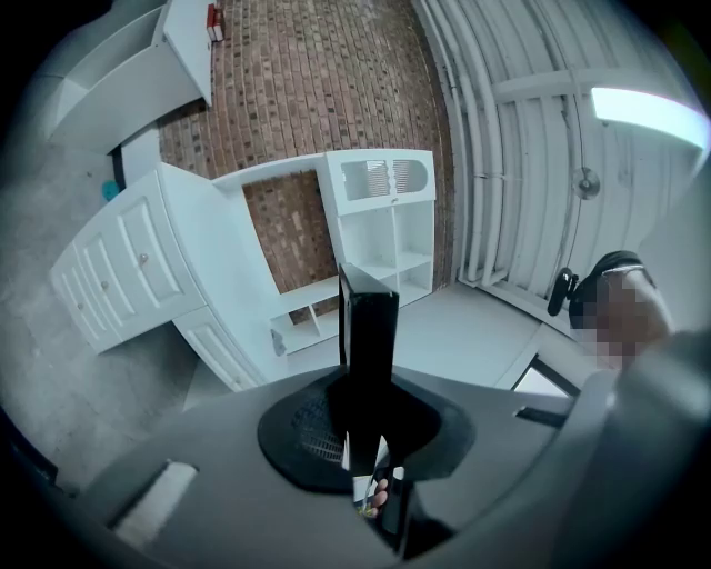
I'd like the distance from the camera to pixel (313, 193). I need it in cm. 97.2 centimeters or so.
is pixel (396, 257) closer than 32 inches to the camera no
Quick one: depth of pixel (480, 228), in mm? Roughly 1291 millimeters.
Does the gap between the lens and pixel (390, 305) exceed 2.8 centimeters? yes
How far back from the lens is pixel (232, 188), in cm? 70.7 centimeters.
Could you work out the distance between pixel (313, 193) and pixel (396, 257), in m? I'd say 0.657 meters.
